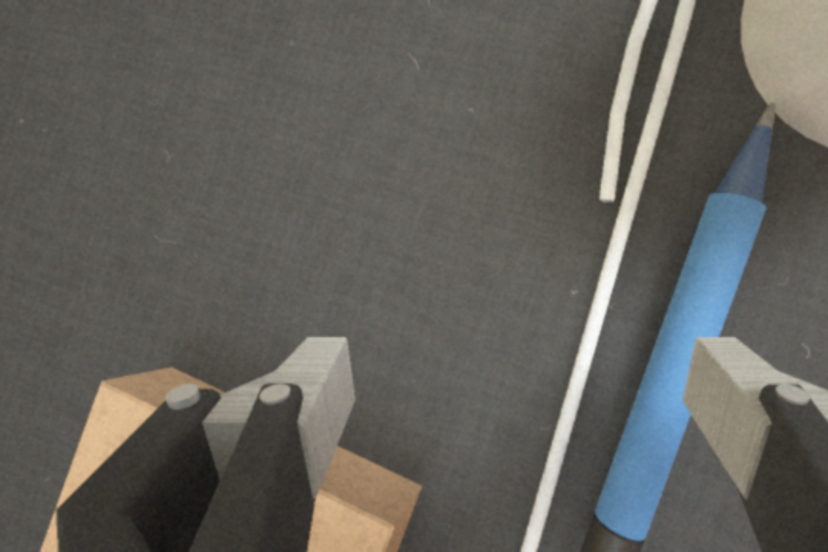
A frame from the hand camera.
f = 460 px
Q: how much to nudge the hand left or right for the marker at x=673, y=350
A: right: 0.043 meters
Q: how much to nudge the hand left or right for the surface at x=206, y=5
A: left: 0.108 meters
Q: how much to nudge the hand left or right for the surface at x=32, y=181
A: left: 0.179 meters
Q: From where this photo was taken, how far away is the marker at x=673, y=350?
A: 0.123 meters
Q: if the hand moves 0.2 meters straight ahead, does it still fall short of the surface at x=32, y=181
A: no
